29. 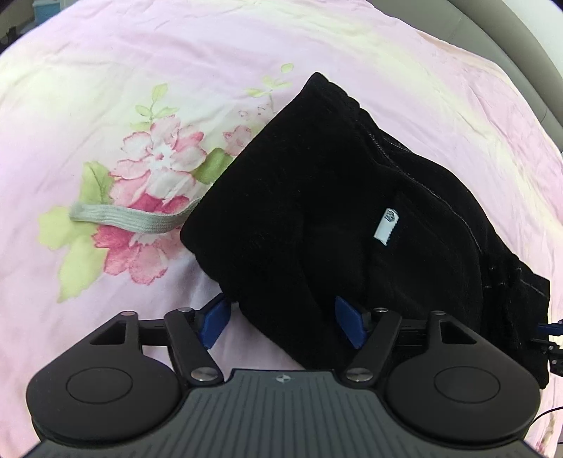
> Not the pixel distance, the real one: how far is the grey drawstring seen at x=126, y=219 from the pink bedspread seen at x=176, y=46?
9.7 inches
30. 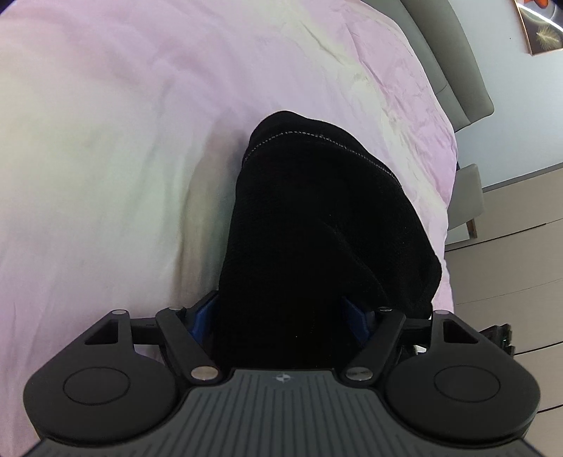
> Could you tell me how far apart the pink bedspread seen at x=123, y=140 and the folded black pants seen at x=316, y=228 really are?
4.5 inches
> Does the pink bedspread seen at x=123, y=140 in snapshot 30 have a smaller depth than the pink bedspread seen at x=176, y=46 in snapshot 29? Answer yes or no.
yes
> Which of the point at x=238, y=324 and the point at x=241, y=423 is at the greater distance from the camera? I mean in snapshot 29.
the point at x=238, y=324
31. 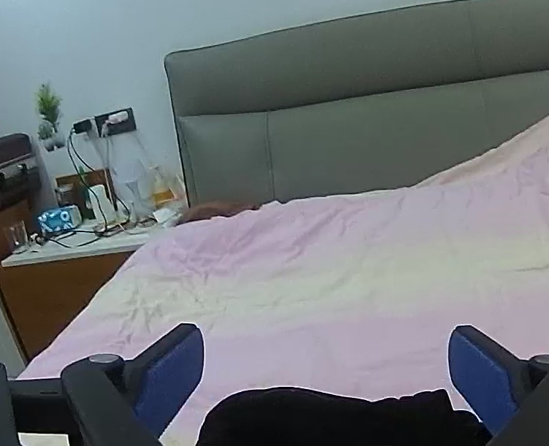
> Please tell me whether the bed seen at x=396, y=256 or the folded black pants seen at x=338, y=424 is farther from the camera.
the bed
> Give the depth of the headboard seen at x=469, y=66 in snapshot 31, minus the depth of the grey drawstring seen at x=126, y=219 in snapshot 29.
48.3 inches
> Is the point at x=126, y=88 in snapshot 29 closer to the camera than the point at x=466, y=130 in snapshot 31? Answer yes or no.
yes
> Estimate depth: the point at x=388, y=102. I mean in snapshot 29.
14.1 inches
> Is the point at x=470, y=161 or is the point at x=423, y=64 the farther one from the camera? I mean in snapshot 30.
the point at x=470, y=161
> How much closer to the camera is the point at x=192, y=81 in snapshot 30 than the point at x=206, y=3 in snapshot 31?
60.7 inches
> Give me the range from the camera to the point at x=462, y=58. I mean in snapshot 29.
25.2 inches
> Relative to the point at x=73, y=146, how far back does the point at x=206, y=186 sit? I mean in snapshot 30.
2.3 inches
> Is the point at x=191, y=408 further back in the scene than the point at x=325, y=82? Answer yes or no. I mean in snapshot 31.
no
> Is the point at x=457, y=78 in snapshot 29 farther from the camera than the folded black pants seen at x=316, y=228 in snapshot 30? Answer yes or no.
yes
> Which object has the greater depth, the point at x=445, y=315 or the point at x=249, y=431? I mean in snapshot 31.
the point at x=445, y=315
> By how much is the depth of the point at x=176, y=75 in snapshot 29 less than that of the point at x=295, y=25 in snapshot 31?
55.5 inches
